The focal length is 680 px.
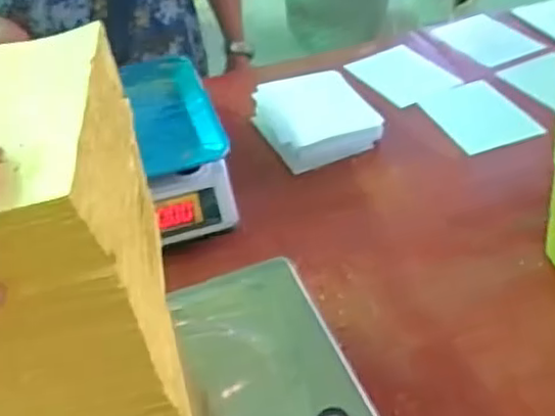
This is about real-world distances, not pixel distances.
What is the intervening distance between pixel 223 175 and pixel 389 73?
0.381m

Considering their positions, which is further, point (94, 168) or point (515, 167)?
point (515, 167)

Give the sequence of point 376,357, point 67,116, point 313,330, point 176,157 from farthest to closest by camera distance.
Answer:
point 176,157, point 376,357, point 313,330, point 67,116

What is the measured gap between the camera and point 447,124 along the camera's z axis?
0.858 metres

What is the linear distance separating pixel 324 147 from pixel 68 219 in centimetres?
55.9

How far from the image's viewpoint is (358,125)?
0.813 meters

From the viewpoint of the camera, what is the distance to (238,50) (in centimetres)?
127.2

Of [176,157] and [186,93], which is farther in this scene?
[186,93]

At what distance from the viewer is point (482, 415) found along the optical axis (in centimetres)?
55.4

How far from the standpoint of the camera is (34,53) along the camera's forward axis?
37.5 centimetres

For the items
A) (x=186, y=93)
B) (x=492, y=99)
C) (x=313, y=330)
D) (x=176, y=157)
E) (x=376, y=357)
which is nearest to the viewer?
(x=313, y=330)

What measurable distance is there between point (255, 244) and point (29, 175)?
1.487 feet

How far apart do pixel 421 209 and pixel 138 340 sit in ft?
1.621

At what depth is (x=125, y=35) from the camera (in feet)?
3.486

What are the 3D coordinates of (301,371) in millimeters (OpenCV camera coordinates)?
(16, 113, 472)

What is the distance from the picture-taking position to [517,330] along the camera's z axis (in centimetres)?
61.3

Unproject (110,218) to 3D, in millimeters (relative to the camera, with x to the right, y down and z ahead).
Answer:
(-76, 5, 309)

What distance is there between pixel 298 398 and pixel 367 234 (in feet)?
0.998

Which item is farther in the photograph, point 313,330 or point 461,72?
point 461,72

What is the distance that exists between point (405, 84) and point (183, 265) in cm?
43.6

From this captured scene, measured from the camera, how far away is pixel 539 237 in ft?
2.234

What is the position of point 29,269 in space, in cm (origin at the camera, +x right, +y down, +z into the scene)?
(-10.4, 2.6, 28.5)

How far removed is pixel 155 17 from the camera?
1108 millimetres
